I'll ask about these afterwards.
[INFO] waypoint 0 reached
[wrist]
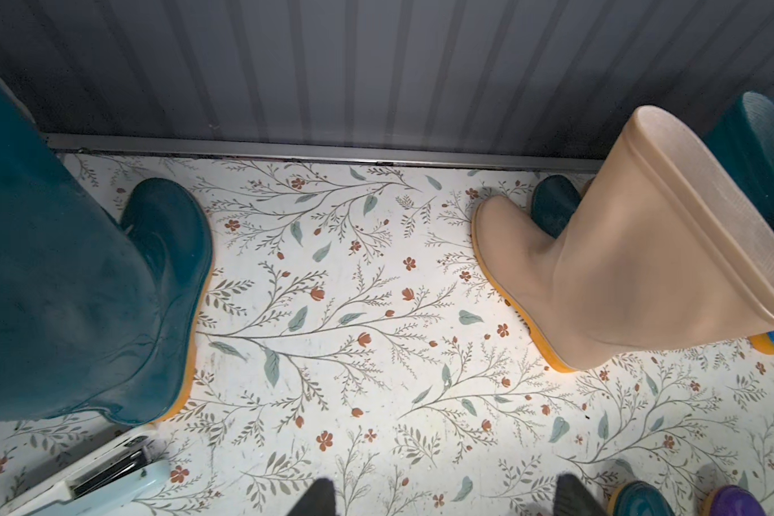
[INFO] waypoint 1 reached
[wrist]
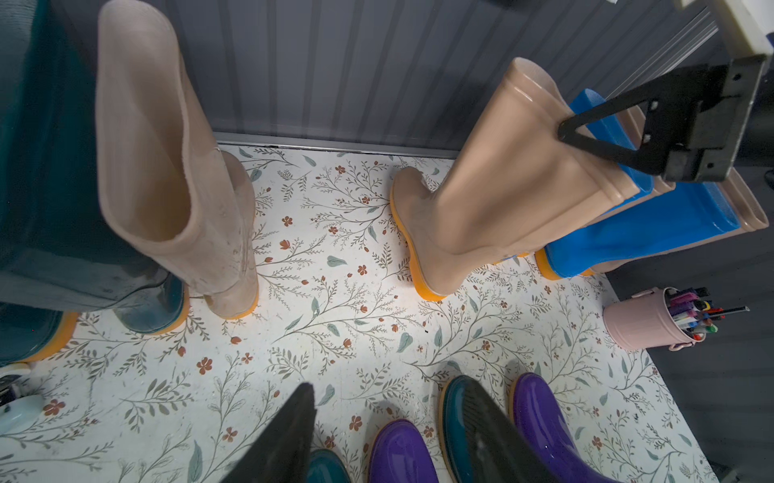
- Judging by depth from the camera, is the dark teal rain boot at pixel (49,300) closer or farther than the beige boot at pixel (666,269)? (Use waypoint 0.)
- Closer
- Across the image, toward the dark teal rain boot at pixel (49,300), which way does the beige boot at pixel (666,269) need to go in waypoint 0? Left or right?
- Left
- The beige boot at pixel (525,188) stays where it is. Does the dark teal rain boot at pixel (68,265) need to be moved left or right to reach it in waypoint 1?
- Right
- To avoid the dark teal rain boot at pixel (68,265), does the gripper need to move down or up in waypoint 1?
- Down
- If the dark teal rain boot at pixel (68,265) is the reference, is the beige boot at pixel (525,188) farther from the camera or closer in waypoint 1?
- Farther
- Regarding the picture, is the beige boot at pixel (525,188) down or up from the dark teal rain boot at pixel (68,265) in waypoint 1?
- Up
